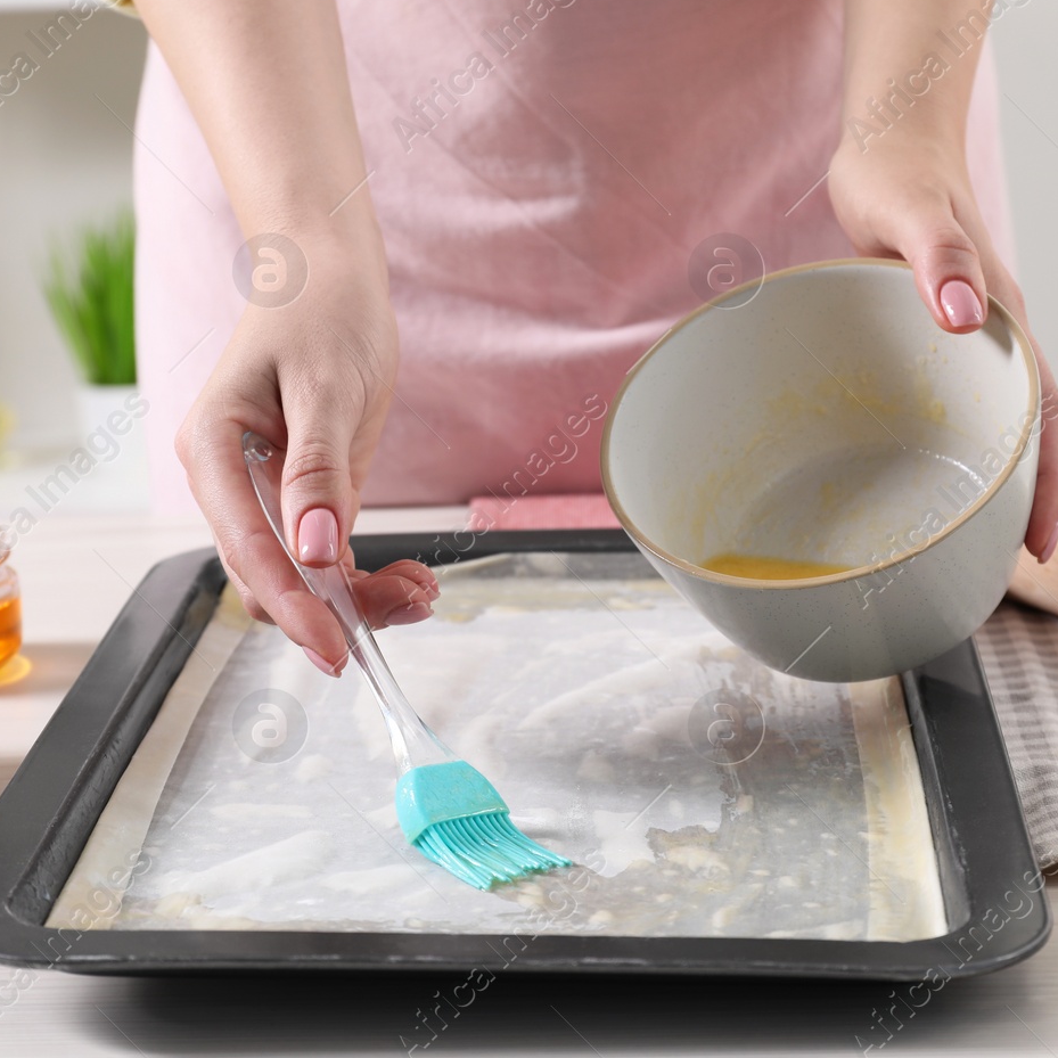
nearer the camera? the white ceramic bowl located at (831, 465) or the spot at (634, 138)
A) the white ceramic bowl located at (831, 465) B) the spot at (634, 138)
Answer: A
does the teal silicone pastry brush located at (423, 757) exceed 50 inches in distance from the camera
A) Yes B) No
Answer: B
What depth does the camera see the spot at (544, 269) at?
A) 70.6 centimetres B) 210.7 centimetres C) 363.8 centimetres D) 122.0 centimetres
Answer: D
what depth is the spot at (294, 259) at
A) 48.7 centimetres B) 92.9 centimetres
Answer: B
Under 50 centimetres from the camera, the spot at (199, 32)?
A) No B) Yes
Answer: A
